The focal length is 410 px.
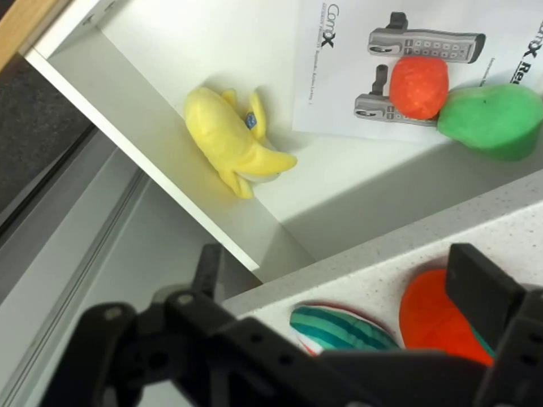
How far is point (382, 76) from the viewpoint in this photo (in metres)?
0.40

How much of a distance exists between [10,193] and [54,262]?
1.50 metres

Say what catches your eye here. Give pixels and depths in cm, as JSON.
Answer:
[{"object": "top drawer", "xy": [160, 48], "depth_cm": 42.1}, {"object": "countertop", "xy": [539, 237], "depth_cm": 29.2}]

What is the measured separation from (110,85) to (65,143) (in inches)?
48.46

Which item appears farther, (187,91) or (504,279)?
(187,91)

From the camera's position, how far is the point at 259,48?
1.348ft

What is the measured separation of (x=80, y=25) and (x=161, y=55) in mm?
102

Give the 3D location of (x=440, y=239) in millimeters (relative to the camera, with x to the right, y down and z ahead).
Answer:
(120, 26, 302)

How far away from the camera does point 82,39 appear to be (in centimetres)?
38.1

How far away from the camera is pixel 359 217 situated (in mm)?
475

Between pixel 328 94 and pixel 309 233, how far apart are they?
175 mm

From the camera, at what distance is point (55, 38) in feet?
1.06

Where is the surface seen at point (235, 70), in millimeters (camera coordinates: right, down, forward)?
(-37, -138, 428)

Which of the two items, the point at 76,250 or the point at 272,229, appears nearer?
the point at 76,250

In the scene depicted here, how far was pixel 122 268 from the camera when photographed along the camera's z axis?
470 millimetres

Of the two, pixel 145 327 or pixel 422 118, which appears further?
pixel 422 118

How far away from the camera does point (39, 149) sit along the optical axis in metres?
1.49

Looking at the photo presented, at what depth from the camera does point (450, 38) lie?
0.37m
